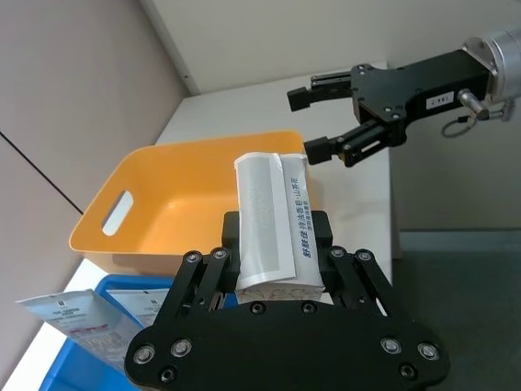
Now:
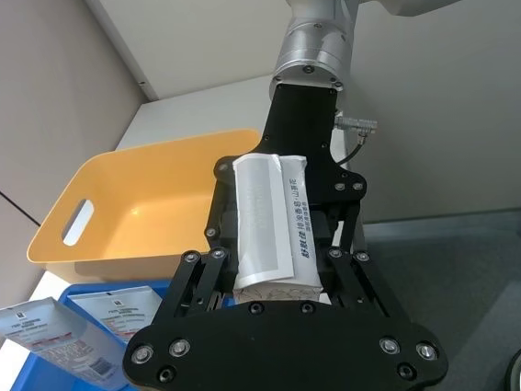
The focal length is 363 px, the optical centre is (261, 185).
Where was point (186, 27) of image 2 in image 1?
[232, 23]
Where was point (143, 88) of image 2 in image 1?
[186, 83]
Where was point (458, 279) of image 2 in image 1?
[501, 296]
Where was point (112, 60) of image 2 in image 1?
[157, 54]
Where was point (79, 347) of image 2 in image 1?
[114, 339]
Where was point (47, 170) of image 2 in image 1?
[91, 160]
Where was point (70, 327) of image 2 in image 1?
[106, 318]
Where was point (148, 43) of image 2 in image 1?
[193, 39]
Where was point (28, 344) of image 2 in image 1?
[66, 331]
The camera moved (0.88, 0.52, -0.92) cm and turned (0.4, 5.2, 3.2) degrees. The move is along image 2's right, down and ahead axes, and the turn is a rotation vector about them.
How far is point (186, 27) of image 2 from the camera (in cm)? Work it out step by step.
Match in image 1: (232, 23)
Lens distortion: small
Corrected for the turn = (232, 23) rotated by (-0.4, -5.2, -3.2) degrees = (190, 27)
Shift in x = 190 - 186 = 4 px, too small to triangulate
Depth ≈ 80.6 cm
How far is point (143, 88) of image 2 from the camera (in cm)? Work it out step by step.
Match in image 1: (186, 83)
Lens distortion: small
Corrected for the turn = (186, 83) rotated by (-0.4, -5.2, -3.2) degrees = (145, 89)
Shift in x = 145 - 143 = 2 px, too small to triangulate
Depth ≈ 93.7 cm
